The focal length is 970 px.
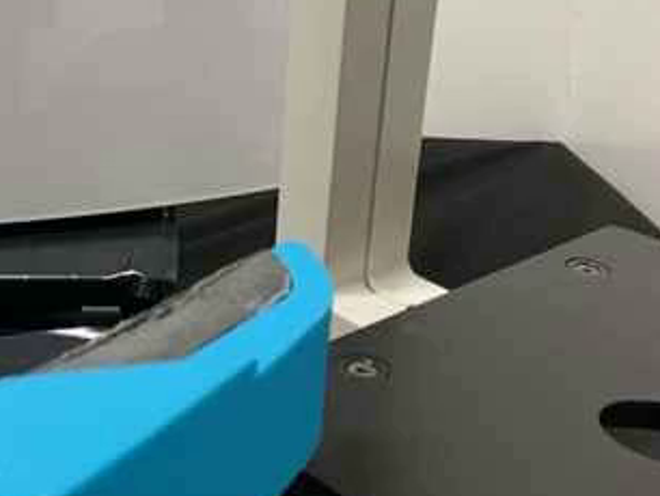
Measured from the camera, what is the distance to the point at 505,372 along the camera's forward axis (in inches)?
10.68

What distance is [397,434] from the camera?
0.782 ft

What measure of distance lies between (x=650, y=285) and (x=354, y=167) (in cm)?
10.4

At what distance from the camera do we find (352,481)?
218 millimetres

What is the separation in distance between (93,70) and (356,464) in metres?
0.238

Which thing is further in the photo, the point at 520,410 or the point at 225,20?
the point at 225,20

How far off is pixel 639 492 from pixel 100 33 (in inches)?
10.69

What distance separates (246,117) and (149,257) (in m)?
0.083

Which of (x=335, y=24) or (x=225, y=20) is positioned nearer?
(x=335, y=24)

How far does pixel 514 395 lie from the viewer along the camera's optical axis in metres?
0.260

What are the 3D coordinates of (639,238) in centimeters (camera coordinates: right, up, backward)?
(11.2, 0.5, -37.8)

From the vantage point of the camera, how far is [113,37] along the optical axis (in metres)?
0.397

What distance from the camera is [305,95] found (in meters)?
0.301

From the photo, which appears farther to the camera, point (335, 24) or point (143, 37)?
point (143, 37)

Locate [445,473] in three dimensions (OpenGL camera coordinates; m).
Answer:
(0.024, -0.049, -0.225)

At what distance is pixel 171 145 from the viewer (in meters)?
0.431

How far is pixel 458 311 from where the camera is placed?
0.307m

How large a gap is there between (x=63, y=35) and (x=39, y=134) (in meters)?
0.045

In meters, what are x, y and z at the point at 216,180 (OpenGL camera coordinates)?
(-0.052, 0.031, -0.449)

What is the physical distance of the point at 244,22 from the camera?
420 millimetres

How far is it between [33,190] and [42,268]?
0.043 meters
